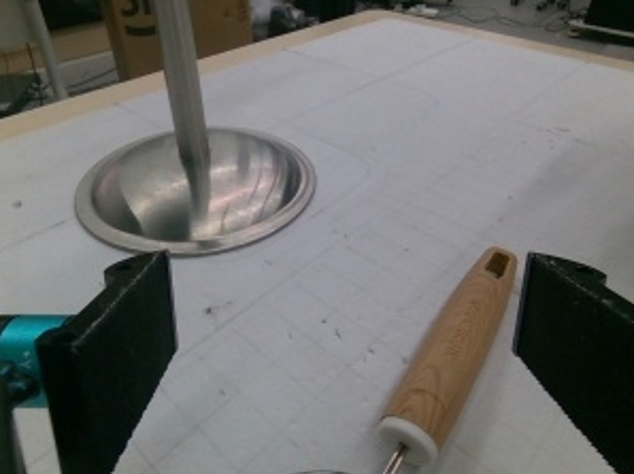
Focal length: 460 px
[request] Check whether the width of the handle at x=424, y=409 is under 4 centimetres.
[reply] yes
[request] How far does the handle at x=424, y=409 lie from the point of view of this shot in centimetres? Leave out the unit.
[reply] 14.9
